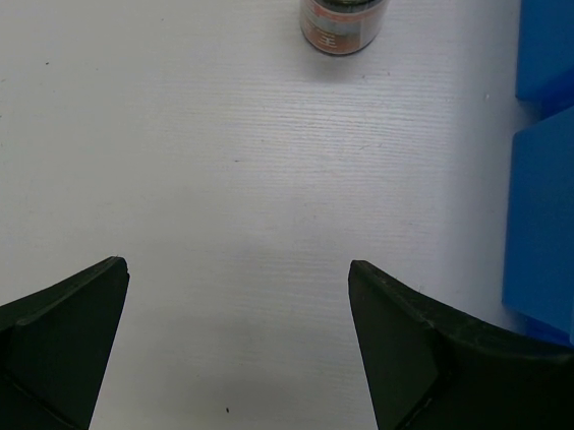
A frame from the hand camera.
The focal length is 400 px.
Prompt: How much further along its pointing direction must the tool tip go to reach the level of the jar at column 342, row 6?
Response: roughly 171mm

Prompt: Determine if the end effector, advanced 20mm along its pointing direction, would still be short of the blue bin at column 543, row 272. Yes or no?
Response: yes

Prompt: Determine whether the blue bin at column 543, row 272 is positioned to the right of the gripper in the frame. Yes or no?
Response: yes

